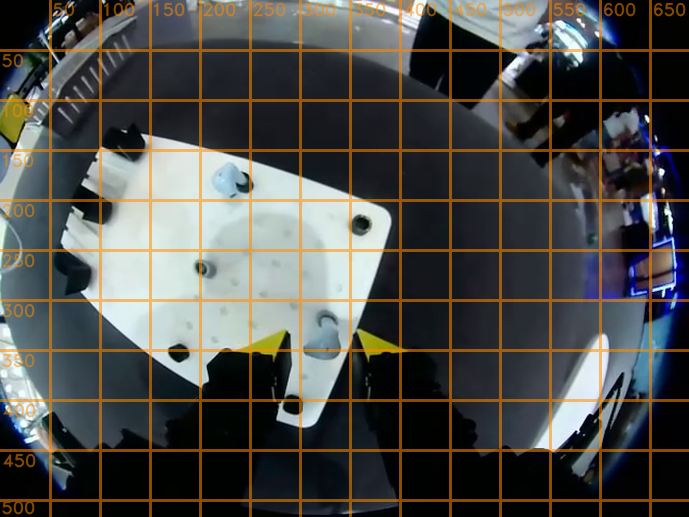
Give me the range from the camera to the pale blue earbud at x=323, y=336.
4.1 in.
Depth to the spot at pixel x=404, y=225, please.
Somewhere near 6.0 in.
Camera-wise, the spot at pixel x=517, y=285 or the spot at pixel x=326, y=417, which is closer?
The spot at pixel x=326, y=417.
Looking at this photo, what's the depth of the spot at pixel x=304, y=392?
I'd say 4.8 in.
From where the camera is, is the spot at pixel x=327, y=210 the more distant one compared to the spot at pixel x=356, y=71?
No.
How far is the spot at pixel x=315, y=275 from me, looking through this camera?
Around 5.3 in.
